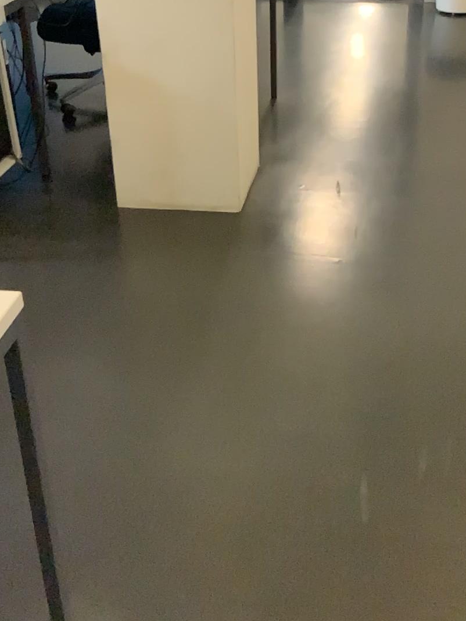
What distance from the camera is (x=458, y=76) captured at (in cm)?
483

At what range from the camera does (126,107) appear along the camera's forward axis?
3.24m

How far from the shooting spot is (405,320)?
107 inches

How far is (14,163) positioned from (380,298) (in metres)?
1.54

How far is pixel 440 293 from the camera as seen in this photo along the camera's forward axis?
2.83 metres

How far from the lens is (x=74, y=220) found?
3.41m

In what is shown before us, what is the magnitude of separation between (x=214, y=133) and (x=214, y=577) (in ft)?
5.97

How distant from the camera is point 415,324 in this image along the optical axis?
2.69 m

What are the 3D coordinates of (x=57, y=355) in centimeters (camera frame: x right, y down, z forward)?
(-49, 12, 263)

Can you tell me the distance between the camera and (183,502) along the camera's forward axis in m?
2.10

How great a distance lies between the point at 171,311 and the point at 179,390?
0.40 metres

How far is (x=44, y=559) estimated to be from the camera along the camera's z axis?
1.74 meters

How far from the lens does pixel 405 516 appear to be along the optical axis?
202cm

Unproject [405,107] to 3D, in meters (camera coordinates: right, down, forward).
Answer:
(0.83, -0.98, 4.40)

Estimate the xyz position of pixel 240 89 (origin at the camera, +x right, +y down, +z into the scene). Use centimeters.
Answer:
(3, -79, 330)
